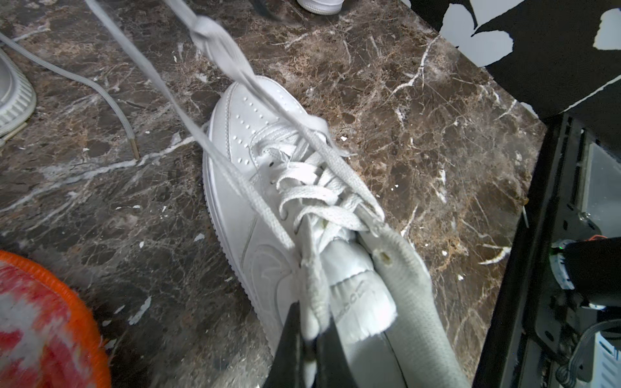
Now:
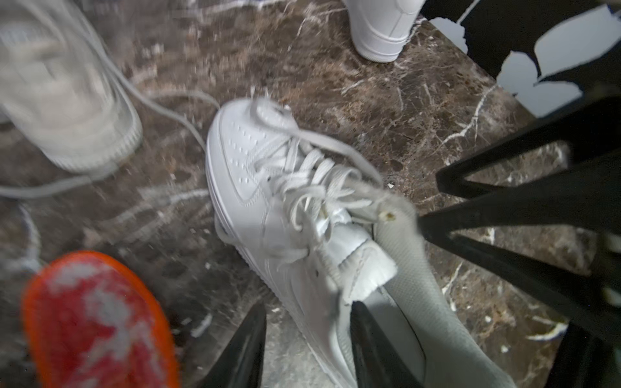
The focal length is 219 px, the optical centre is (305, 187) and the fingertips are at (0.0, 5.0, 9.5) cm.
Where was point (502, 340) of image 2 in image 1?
[458, 270]
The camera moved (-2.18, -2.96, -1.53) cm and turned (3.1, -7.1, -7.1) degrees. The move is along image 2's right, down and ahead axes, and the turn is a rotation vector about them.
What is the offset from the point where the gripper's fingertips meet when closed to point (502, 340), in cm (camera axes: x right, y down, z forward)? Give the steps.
Same point in image 1: (458, 270)
Lens distortion: small, but non-square pixels can throw off triangulation
Depth ≈ 21.9 cm
Right of the camera ≈ 19.9 cm
Down from the camera ≈ 14.4 cm
From the fingertips = (right, down, depth) - fingertips = (19.9, 14.4, 21.9) - (0.0, 5.0, 9.5) = (19.9, 9.4, 12.4) cm
Between the fingers? no
